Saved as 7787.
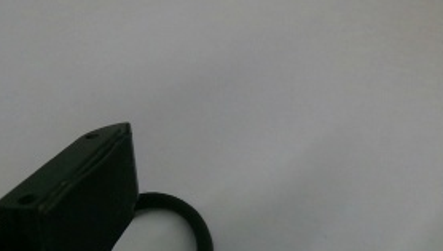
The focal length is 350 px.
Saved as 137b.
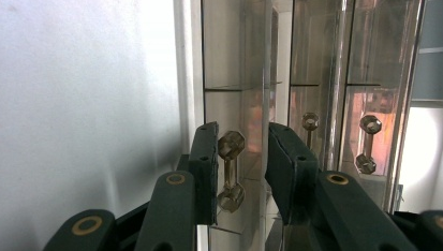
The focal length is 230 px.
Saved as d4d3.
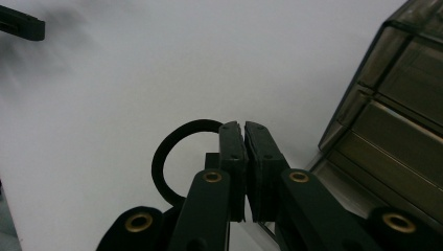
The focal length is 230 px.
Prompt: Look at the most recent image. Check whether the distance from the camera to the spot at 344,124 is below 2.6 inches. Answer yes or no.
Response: no

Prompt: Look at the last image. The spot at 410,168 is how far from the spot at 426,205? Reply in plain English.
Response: It comes to 1.1 inches.

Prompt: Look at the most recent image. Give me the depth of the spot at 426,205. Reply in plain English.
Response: Approximately 4.6 inches.

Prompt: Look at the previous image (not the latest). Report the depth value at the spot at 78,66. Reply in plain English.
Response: Close to 2.4 inches.

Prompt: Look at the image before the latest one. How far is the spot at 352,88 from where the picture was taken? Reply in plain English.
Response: It's about 5.6 inches away.

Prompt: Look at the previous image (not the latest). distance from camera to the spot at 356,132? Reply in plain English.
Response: Roughly 5.7 inches.

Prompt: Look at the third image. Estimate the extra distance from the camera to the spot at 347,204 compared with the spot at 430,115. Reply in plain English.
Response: Around 2.2 inches deeper.

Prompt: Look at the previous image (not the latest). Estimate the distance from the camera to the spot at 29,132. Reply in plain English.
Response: The spot at 29,132 sits about 2.1 inches away.

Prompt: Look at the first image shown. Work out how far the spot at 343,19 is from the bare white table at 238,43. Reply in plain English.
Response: That's roughly 2.7 inches.

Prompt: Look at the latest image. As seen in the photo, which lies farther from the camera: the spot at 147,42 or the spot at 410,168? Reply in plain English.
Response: The farther one is the spot at 147,42.

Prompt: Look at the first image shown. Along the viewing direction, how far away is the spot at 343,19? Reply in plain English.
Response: I'd say 8.0 inches.

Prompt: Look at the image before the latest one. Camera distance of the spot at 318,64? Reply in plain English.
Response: It's 5.8 inches away.

